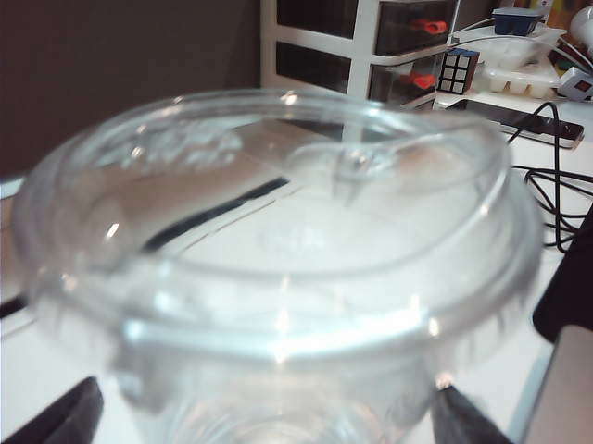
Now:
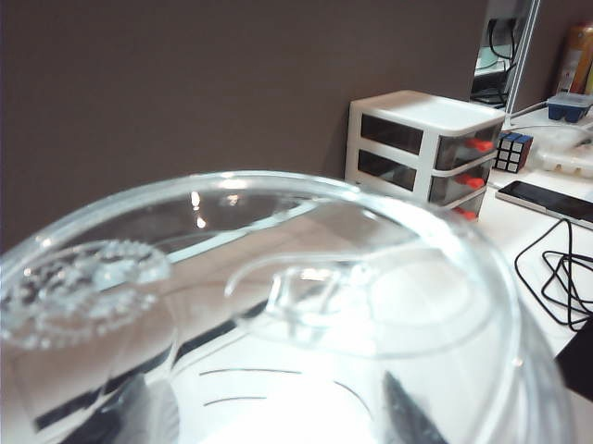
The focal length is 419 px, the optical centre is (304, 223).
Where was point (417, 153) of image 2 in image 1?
[351, 35]
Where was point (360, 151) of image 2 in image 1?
[278, 44]
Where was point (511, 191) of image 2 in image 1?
[460, 108]
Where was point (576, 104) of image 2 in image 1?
[525, 13]
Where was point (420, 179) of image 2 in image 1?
[355, 73]
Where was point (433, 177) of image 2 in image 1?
[372, 66]
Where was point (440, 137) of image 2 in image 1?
[381, 4]
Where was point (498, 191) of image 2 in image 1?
[445, 109]
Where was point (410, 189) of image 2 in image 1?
[343, 90]
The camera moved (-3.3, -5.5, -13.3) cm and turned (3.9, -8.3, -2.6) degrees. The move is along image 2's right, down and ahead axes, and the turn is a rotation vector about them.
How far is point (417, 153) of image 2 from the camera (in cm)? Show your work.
In image 1: (351, 35)
Lens distortion: small
Corrected for the turn = (351, 35) rotated by (-3.9, 8.3, 2.6) degrees = (420, 67)
Disparity in y = 67 − 153 = -86 px
Pixels from centre = 67 − 223 = -156 px
Depth = (focal length × move down − pixels from centre × move ahead) / disparity = (419 × (-5.5) − (-156) × (-13.3)) / (-86) = (-2304.5 − 2074.8) / (-86) = -4379.3 / (-86) = 50.9 cm
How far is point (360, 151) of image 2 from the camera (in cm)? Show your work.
In image 1: (278, 44)
Lens distortion: small
Corrected for the turn = (278, 44) rotated by (-3.9, 8.3, 2.6) degrees = (346, 77)
Disparity in y = 77 − 151 = -74 px
Pixels from centre = 77 − 223 = -146 px
Depth = (focal length × move down − pixels from centre × move ahead) / disparity = (419 × (-5.5) − (-146) × (-13.3)) / (-74) = (-2304.5 − 1941.8) / (-74) = -4246.3 / (-74) = 57.4 cm
